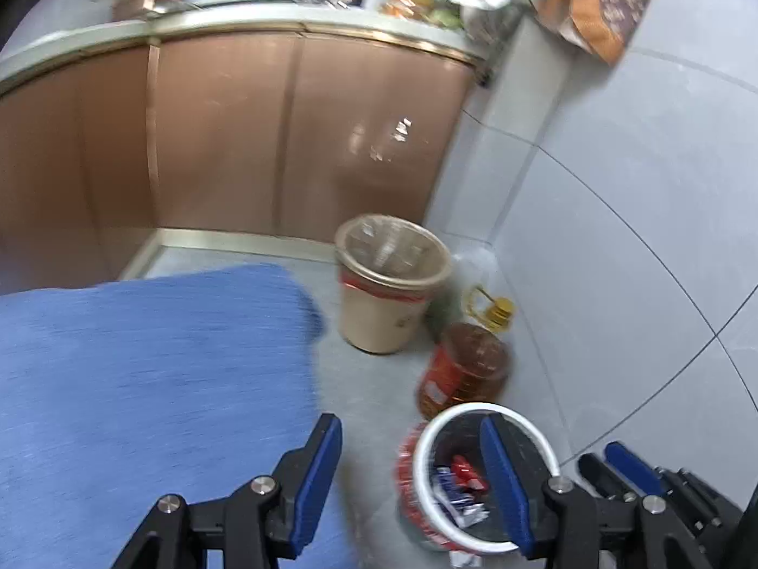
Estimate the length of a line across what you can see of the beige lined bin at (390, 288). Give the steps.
Physical size ≈ 34.4 cm
Edges: (391, 216), (399, 351)
Size in pixels = √((399 - 391)² + (351 - 216)²) = 135 px
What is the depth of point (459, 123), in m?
0.721
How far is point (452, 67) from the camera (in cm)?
61.7
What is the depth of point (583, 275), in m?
0.494
